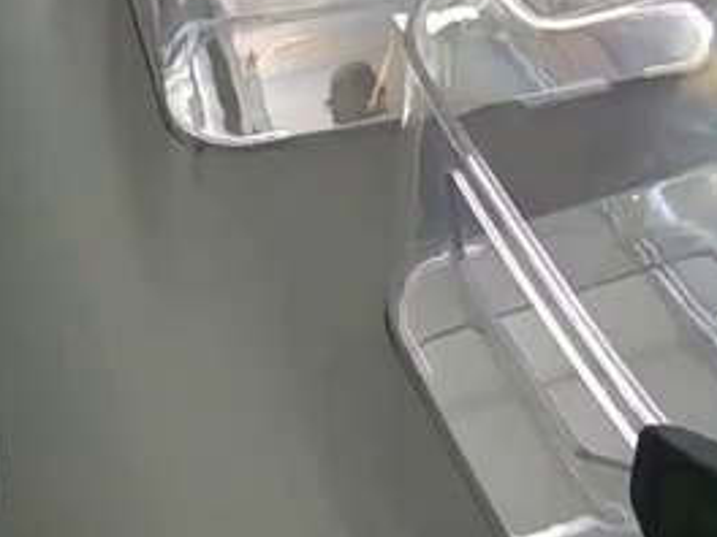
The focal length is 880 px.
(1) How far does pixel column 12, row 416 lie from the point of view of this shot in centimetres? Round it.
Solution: 25 centimeters
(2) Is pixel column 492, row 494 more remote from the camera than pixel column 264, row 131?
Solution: no
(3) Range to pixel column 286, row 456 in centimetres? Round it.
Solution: 26 centimeters
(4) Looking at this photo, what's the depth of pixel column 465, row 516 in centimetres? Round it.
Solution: 25 centimeters
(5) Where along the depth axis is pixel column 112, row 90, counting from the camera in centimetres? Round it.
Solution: 33 centimeters
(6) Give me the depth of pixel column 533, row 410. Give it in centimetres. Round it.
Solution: 27 centimeters
